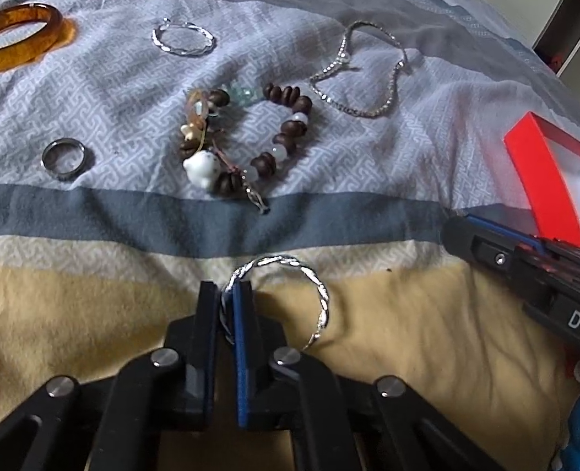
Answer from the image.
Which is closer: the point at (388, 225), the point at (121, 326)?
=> Comparing the point at (388, 225) with the point at (121, 326), the nearer to the camera is the point at (121, 326).
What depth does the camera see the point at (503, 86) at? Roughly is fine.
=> From where the picture was taken, the point at (503, 86) is about 31 cm away.
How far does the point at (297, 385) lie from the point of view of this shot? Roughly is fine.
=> The point at (297, 385) is at a depth of 8 cm.
